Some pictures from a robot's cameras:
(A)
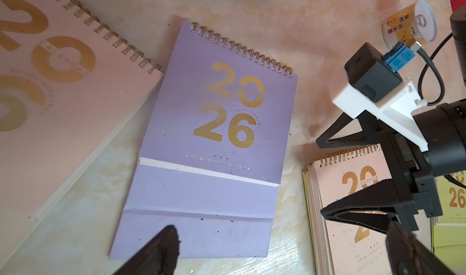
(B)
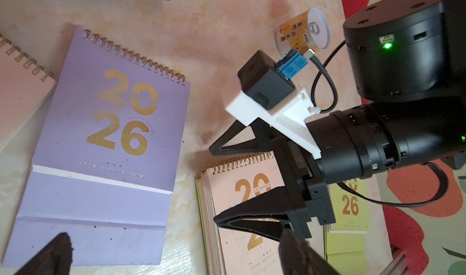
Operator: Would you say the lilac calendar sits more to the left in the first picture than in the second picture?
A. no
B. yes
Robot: A
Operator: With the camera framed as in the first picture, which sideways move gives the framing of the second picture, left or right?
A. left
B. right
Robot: B
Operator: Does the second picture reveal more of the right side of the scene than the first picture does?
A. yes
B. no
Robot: A
